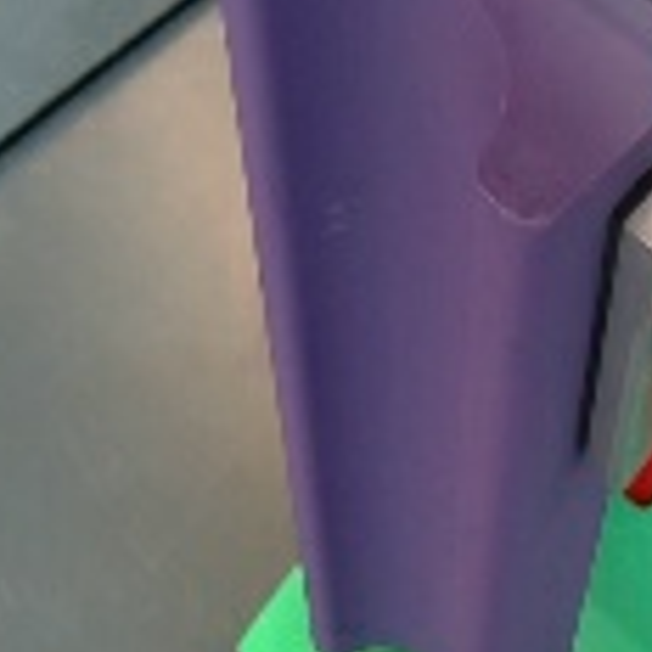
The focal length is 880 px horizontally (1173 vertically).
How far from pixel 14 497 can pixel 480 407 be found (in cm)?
26.2

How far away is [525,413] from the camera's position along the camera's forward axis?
0.115 meters

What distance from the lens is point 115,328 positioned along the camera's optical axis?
37.2cm

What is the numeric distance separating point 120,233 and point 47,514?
0.344ft

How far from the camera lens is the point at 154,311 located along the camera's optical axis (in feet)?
1.231

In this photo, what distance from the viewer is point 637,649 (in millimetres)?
242

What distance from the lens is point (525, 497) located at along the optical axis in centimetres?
12.7

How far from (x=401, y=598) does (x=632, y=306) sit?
10.9 centimetres

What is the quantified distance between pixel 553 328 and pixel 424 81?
0.036 meters

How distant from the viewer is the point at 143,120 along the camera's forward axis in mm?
430

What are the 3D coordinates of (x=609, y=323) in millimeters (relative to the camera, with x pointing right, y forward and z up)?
(38, 114, 0)

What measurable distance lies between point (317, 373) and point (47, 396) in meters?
0.218

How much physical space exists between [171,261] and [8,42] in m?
0.111

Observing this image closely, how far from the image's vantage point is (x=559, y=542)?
0.145 metres

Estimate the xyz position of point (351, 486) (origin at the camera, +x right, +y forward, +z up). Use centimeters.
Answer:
(0.6, 18.5, -2.6)

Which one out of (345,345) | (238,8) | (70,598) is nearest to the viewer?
(238,8)

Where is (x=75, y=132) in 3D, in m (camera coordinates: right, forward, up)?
(-0.113, 0.428, 0.065)

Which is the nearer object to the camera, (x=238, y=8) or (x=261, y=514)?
(x=238, y=8)

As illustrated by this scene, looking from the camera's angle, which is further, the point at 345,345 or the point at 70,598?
the point at 70,598

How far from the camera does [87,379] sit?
1.184ft

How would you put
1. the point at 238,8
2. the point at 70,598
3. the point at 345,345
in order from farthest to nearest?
the point at 70,598 → the point at 345,345 → the point at 238,8

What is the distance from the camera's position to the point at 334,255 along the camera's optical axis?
0.501ft
